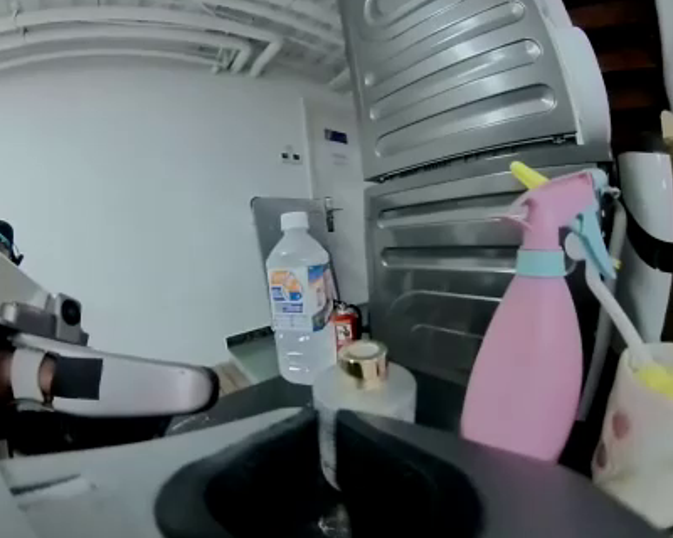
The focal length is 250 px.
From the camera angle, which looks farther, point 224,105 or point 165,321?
point 224,105

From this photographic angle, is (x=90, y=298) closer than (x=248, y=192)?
Yes

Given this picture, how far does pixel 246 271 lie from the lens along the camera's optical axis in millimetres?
1878

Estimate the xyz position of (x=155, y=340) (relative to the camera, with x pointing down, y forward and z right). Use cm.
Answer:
(47.7, 145.6, -122.7)

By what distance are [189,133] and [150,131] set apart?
276 mm

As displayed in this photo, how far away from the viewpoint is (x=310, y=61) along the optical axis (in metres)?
2.091

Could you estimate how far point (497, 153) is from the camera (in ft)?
1.322

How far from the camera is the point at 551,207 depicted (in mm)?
128

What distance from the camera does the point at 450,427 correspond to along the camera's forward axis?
19.0cm

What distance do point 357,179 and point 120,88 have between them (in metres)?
2.250

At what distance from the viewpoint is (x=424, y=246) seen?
1.797 feet

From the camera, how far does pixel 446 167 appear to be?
1.565 feet

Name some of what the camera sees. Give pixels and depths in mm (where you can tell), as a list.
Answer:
- water bottle (298, 295)
- small bottle (364, 380): 146 mm

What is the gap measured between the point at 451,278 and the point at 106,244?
6.081 feet

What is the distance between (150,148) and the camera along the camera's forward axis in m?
1.411

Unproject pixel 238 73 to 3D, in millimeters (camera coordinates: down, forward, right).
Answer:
(-1669, 1774, -811)

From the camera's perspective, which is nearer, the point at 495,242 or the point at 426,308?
the point at 495,242

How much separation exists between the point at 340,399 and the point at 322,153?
2515mm
